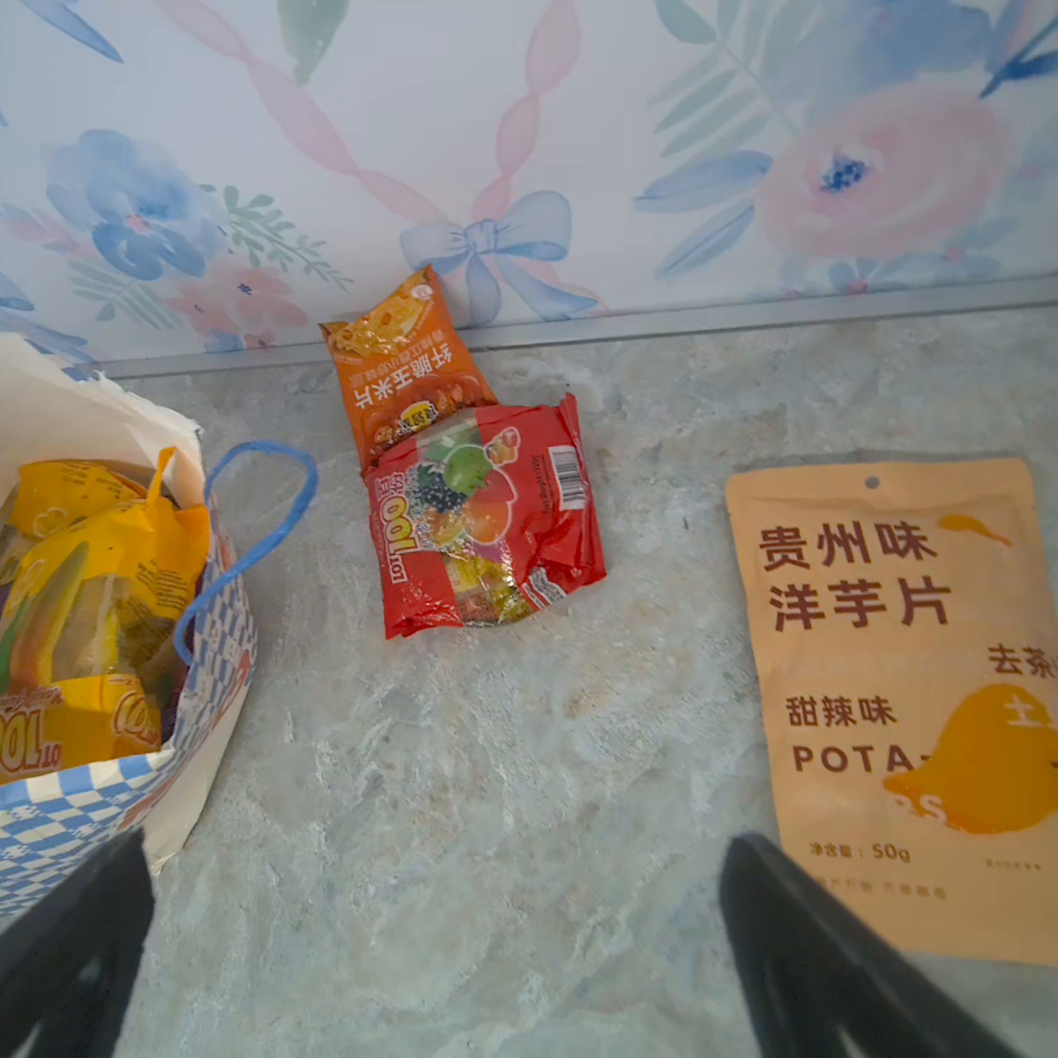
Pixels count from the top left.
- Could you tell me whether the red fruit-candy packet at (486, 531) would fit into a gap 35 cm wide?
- yep
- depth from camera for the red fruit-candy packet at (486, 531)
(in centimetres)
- 41.5 cm, roughly.
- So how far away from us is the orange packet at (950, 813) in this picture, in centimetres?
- Its depth is about 29.6 cm.
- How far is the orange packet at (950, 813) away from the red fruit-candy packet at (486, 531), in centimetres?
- It's about 28.7 cm.
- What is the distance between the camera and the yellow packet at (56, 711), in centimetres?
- Maybe 29.9 cm.
